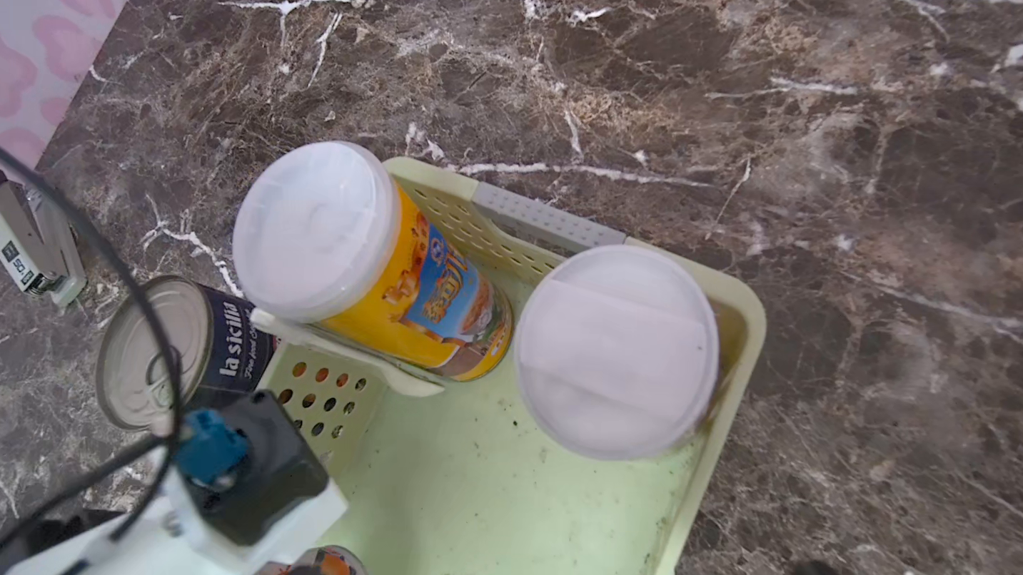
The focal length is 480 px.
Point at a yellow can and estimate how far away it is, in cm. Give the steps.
Location: (345, 261)
Edges: (351, 339), (404, 194)
Apparent size = √((404 − 351)² + (339 − 194)²) = 154 px
Physical size ≈ 5.6 cm
Distance from the camera = focal length × physical size ÷ apparent size = 480 × 5.6 ÷ 154 = 17.5 cm
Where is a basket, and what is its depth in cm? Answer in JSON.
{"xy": [516, 543], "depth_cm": 26.7}
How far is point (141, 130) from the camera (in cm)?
47.3
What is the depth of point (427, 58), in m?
0.38
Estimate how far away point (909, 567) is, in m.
0.22
